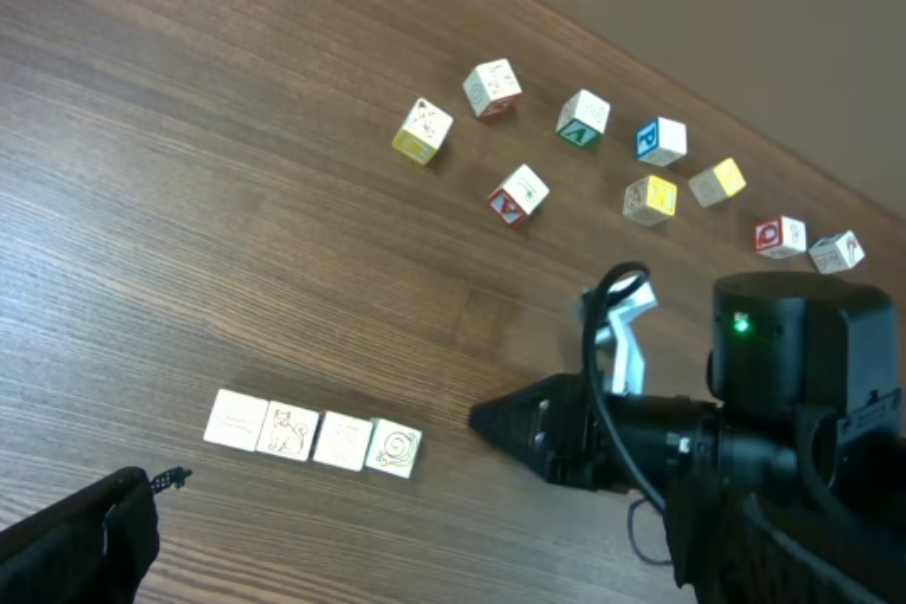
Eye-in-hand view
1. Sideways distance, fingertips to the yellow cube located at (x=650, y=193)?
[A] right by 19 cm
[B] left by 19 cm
[A]
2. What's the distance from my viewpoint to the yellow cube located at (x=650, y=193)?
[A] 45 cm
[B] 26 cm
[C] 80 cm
[A]
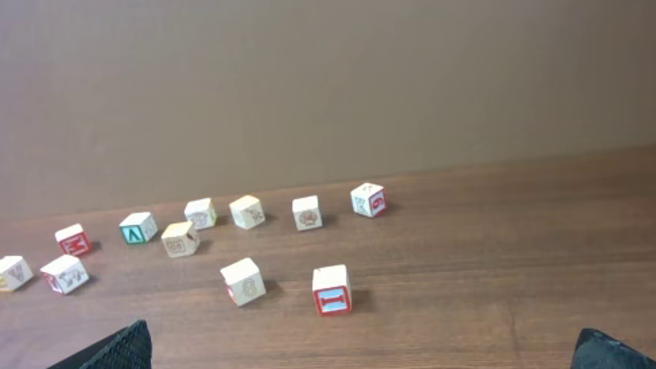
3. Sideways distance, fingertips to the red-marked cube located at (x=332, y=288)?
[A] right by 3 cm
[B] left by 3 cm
[B]
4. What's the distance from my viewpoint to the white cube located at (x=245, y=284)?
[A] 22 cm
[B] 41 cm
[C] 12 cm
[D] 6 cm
[B]
